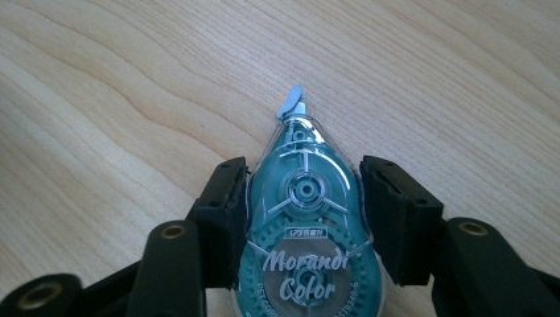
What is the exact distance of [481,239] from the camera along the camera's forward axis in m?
0.061

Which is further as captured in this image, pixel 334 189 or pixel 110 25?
pixel 110 25

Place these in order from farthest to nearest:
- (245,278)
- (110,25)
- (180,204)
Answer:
(110,25), (180,204), (245,278)

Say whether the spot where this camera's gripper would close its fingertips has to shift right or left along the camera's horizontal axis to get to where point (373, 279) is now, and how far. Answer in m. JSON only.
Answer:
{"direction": "right", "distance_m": 0.017}

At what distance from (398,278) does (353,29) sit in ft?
0.348

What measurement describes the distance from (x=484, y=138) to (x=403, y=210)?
0.074 m

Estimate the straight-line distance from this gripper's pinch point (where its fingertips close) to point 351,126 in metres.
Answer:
0.030

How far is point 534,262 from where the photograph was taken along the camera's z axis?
0.105m

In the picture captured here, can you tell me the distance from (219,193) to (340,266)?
0.038 m

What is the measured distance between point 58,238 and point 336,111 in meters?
0.119

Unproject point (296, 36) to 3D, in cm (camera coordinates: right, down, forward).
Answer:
(0.8, -5.5, 12.9)

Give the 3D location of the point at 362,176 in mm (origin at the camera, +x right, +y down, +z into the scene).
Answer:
(26, 6, 92)

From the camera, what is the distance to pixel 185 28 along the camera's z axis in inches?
5.13

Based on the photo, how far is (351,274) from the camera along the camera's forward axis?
0.079 m

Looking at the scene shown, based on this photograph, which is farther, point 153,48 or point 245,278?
point 153,48

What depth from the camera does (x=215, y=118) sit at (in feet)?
0.392

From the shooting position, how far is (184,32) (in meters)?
0.130

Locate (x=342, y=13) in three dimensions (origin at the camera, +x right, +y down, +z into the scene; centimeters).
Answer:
(2.9, -6.7, 13.2)

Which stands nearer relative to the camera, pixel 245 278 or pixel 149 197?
pixel 245 278

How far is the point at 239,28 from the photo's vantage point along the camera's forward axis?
5.14 inches

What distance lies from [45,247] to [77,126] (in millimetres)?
49

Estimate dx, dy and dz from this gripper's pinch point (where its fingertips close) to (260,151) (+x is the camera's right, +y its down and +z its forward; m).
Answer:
(-0.016, -0.009, 0.003)

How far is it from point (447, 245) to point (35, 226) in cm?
13.8

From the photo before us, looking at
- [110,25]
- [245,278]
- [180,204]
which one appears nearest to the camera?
[245,278]

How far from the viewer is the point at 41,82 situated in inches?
4.89

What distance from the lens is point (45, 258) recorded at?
10.6 centimetres

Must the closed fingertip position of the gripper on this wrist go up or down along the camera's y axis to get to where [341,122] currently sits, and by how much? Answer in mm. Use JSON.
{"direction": "up", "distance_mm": 22}
